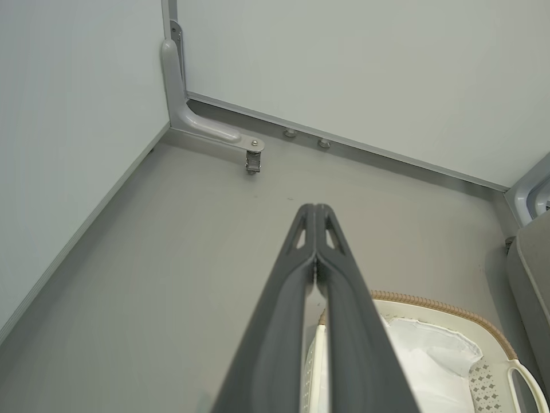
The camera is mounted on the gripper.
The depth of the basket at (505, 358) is 0.338 meters.
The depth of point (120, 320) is 0.389 meters.
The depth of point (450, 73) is 0.522 meters.
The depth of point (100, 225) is 0.465 meters.
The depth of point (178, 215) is 0.505 meters.
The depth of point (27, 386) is 0.327 meters.
